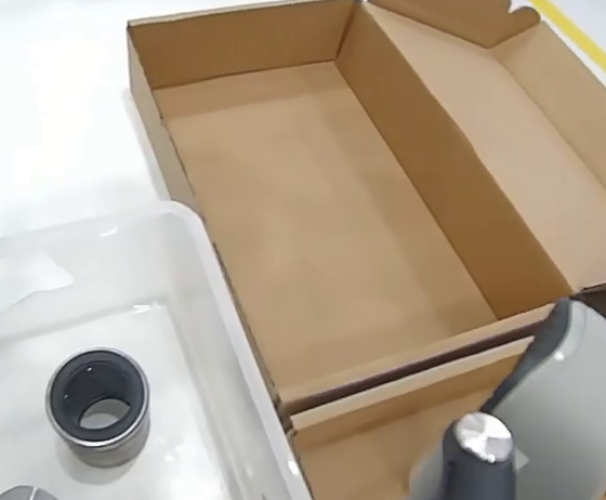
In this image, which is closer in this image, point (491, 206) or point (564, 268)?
point (564, 268)

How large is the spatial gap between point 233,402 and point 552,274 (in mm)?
226

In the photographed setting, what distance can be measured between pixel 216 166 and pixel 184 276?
0.468 feet

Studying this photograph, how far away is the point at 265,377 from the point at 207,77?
0.996ft

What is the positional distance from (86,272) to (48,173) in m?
0.141

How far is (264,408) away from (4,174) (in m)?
0.294

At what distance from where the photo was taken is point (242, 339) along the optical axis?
24.9 cm

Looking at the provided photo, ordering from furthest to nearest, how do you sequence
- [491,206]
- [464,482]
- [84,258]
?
[491,206] → [84,258] → [464,482]

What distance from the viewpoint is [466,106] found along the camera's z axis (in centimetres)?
44.4

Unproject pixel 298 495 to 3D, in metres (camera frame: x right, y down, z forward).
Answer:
(-0.002, 0.104, 0.217)

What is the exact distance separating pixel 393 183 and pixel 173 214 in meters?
0.230

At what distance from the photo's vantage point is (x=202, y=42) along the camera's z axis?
1.447 feet

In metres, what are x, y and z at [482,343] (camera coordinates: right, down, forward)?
(0.104, 0.055, 0.317)

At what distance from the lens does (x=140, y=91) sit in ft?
1.326

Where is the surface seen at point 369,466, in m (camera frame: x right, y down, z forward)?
(0.041, 0.135, 0.324)

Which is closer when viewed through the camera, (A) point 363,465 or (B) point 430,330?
(A) point 363,465

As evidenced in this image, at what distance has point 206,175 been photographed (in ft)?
1.364

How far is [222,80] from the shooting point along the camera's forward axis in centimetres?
47.9

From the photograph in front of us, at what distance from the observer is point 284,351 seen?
13.83 inches

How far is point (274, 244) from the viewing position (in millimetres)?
395

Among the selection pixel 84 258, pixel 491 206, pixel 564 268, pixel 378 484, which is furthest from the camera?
pixel 491 206

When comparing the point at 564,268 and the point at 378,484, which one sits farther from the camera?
the point at 564,268

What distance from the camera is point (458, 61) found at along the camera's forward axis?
1.675 ft
